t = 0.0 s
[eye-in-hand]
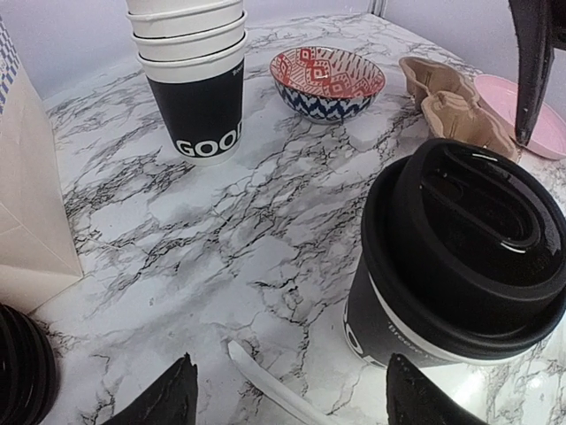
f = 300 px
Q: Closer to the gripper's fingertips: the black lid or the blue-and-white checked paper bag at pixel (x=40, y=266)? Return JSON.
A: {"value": "black lid"}
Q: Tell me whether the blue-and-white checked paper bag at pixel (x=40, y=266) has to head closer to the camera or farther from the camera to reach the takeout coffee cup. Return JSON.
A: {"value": "closer"}
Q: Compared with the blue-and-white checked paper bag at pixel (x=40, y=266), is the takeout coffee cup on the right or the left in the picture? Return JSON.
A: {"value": "right"}
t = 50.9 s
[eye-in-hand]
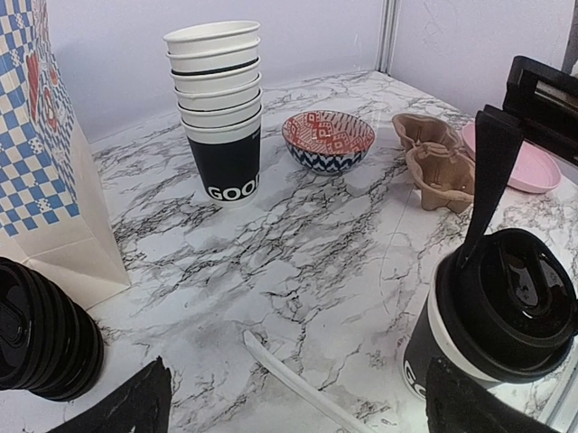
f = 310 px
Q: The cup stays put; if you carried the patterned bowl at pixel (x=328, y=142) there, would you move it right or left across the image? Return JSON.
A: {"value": "left"}
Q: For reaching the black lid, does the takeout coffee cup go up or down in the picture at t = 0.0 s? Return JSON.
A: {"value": "up"}
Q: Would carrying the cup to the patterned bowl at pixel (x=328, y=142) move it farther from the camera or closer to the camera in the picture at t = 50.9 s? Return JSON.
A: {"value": "farther"}
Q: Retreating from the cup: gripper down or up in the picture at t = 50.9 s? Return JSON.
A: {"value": "down"}
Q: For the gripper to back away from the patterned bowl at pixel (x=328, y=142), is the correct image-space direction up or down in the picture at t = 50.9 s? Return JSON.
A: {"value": "down"}
